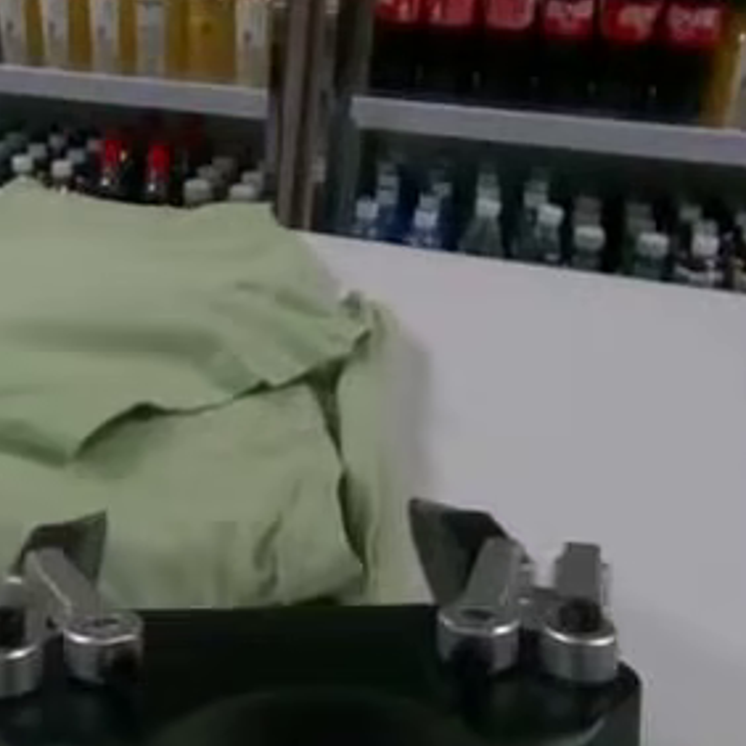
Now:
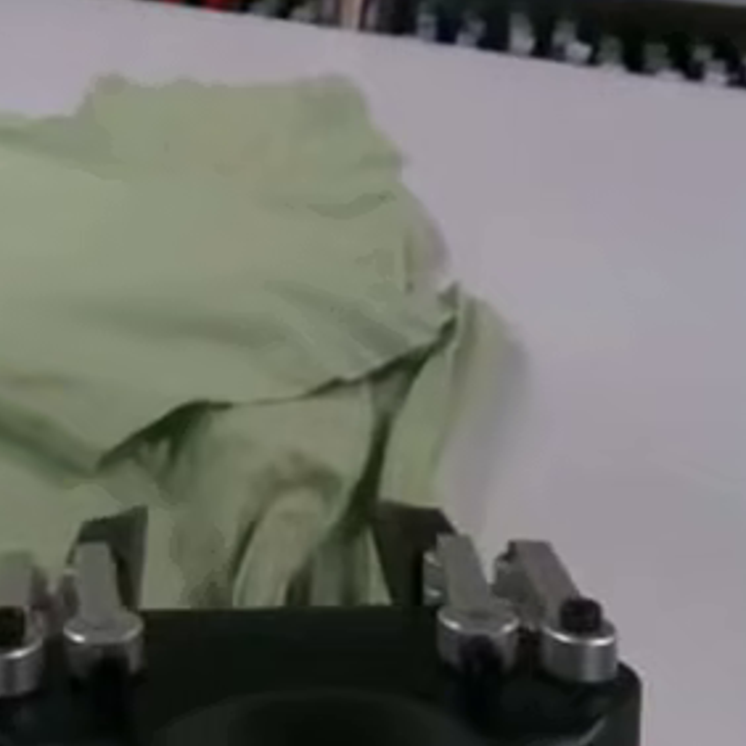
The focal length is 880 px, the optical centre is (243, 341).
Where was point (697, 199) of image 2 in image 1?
[646, 474]
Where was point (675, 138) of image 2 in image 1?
[621, 367]
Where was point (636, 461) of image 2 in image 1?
out of view
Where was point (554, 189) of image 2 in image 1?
[430, 462]
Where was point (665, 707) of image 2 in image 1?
out of view
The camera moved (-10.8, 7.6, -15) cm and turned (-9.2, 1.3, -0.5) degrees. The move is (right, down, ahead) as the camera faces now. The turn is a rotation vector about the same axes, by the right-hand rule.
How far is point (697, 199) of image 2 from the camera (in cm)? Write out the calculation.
Match in image 1: (646, 474)
Lens distortion: small
Corrected for the turn = (646, 474) rotated by (9.2, -1.3, 0.5) degrees = (617, 334)
Parallax in y = 334 − 199 = 135 px
Pixels from centre = 334 − 341 = -7 px
Depth = (focal length × move down − pixels from centre × move ahead) ÷ parallax = (880 × 7.6 − (-7) × (-15)) ÷ 135 = (6688 − 105) ÷ 135 = 6583 ÷ 135 = 48.8 cm
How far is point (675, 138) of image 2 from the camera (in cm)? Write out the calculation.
Match in image 1: (621, 367)
Lens distortion: small
Corrected for the turn = (621, 367) rotated by (9.2, -1.3, 0.5) degrees = (601, 229)
Parallax in y = 229 − 138 = 91 px
Pixels from centre = 229 − 341 = -112 px
Depth = (focal length × move down − pixels from centre × move ahead) ÷ parallax = (880 × 7.6 − (-112) × (-15)) ÷ 91 = (6688 − 1680) ÷ 91 = 5008 ÷ 91 = 55.0 cm
